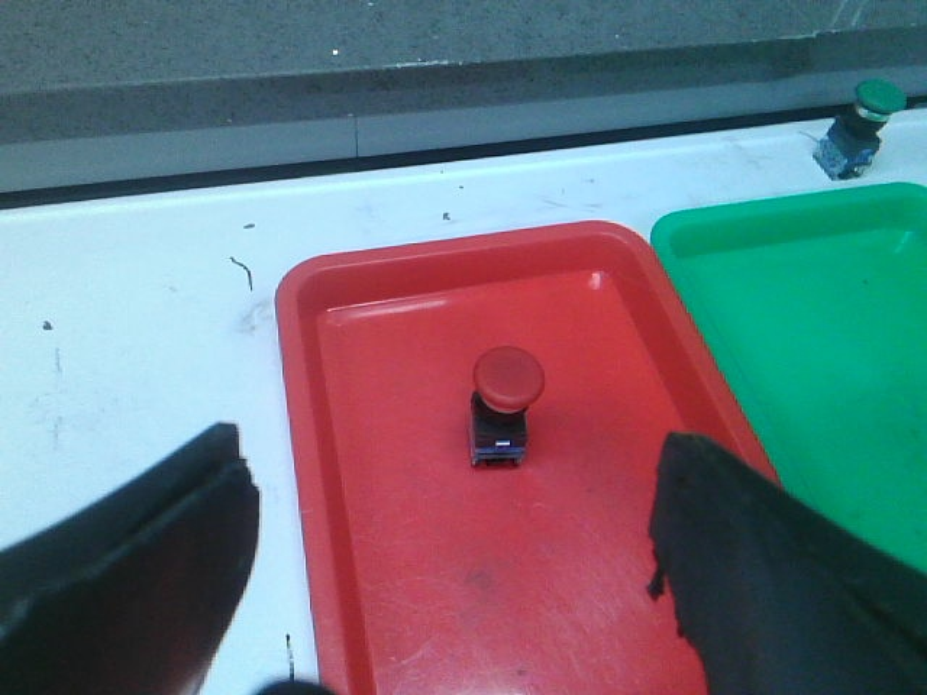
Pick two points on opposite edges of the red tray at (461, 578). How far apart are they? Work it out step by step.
Physical span: about 25.8 cm
Edges: (300, 497), (757, 444)
Span in the image = sqrt((757 - 300)^2 + (497 - 444)^2) = 460 px
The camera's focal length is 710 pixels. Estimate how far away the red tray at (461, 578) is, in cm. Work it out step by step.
Distance from the camera = focal length * physical span / span in the image = 710 * 25.8 / 460 = 39.8 cm
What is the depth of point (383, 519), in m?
0.395
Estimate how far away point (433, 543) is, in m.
0.388
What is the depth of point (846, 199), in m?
0.556
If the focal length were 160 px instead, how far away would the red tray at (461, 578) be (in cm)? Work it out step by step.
Distance from the camera = focal length * physical span / span in the image = 160 * 25.8 / 460 = 9.0 cm
